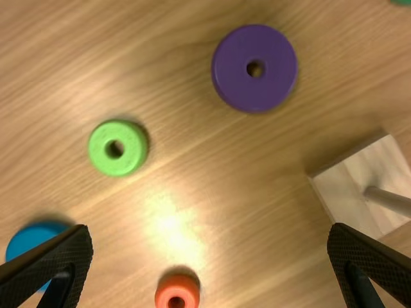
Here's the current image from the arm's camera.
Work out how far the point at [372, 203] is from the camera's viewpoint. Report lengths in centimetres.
23.0 centimetres.

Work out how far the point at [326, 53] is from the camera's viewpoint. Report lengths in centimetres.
23.8 centimetres.

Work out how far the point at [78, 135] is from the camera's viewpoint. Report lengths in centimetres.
23.9 centimetres.

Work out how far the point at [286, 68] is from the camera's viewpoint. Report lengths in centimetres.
21.9 centimetres.

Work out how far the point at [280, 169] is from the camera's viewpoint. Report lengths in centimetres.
24.8 centimetres.

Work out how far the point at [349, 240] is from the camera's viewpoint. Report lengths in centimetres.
7.2 centimetres.

